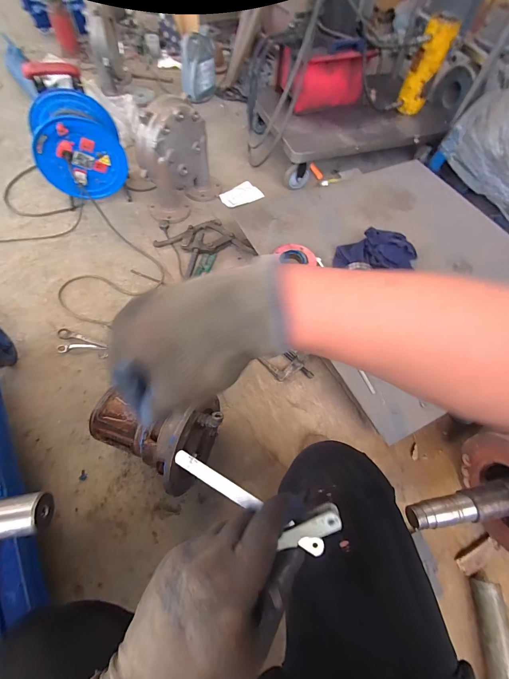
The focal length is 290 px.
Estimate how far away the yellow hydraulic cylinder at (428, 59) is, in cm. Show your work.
Endpoints: (447, 18), (407, 115)
Physical size ≈ 47.0 cm
Size in the image = √((447 - 407)² + (115 - 18)²) = 105 px
Depth = focal length × physical size / size in the image = 290 × 47.0 / 105 = 129.8 cm
